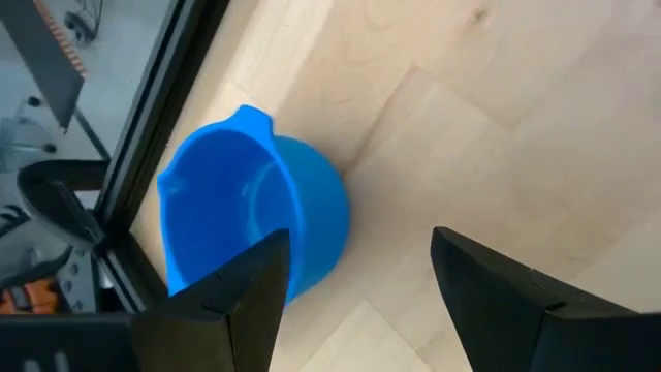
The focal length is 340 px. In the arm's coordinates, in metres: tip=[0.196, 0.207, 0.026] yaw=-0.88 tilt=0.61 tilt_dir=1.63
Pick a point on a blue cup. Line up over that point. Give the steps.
Blue cup: at (249, 184)
Going straight down, the gripper lands at: (401, 233)
Gap right in the picture ~ -0.081 m
Gap up in the picture ~ 0.021 m
Picture right, in the arm's axes = (cos(yaw), sin(yaw)) = (cos(-0.88), sin(-0.88)) = (0.637, -0.771)
Picture up, in the arm's axes = (-sin(yaw), cos(yaw)) = (0.771, 0.637)
Move = gap right * picture right + gap up * picture up = -0.081 * (0.637, -0.771) + 0.021 * (0.771, 0.637) = (-0.035, 0.076) m
Target = tip + move = (0.196, 0.207) + (-0.035, 0.076) = (0.161, 0.283) m
Distance to move = sqrt((-0.035)**2 + 0.076**2) = 0.084 m
Already lined up (within 0.02 m)? 0.084 >= 0.02, so no
